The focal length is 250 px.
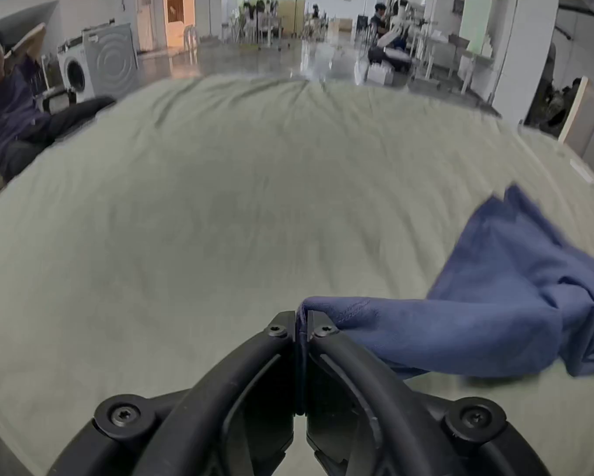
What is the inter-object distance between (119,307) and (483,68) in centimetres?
446.3

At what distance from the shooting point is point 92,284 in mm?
224

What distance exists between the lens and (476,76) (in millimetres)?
2639

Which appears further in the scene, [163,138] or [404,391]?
[163,138]

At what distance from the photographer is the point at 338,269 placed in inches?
10.25

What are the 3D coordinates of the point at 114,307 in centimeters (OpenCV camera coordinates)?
(-19.0, 7.9, 21.2)

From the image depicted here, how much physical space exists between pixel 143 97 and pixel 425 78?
379.4 cm

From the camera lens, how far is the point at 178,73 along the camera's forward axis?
293.8 centimetres

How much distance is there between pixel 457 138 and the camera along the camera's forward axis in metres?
0.52

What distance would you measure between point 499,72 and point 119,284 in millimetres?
3988

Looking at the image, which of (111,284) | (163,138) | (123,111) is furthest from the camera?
(123,111)

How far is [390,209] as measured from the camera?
325mm

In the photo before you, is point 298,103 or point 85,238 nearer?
point 85,238

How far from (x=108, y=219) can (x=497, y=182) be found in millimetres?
697

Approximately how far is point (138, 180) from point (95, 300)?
21.4 cm

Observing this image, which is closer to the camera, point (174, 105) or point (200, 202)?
point (200, 202)

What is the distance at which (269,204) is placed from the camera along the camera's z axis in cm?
32.2

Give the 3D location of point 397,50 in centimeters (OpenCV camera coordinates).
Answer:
(156.5, -281.5, 286.2)

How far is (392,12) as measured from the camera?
2481mm

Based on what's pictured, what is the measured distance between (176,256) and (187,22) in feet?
24.91

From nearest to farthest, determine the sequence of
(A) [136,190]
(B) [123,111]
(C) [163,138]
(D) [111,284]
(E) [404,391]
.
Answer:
1. (E) [404,391]
2. (D) [111,284]
3. (A) [136,190]
4. (C) [163,138]
5. (B) [123,111]

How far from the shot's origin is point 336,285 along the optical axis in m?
0.25

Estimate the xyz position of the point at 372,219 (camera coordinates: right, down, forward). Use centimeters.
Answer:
(9.7, -2.3, 31.1)
